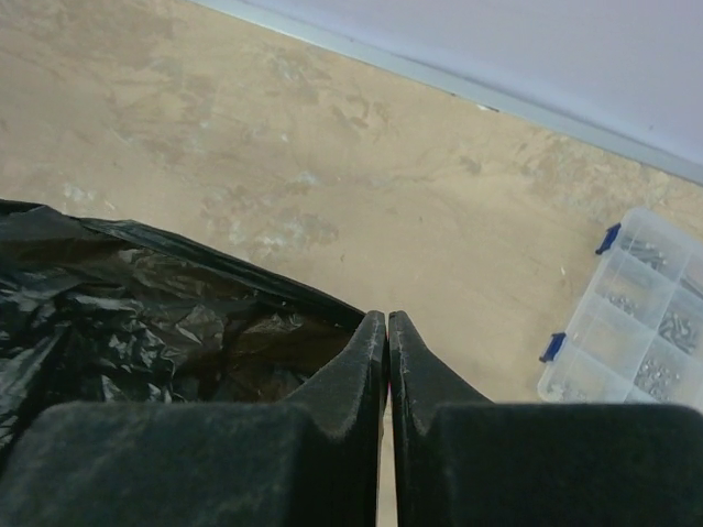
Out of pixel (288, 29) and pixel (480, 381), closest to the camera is pixel (480, 381).
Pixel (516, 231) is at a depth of 17.9 in.
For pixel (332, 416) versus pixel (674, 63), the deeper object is pixel (674, 63).
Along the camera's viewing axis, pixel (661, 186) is 18.6 in out.
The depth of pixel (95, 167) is 17.8 in.
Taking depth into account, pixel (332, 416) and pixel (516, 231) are 16.5 in apart.
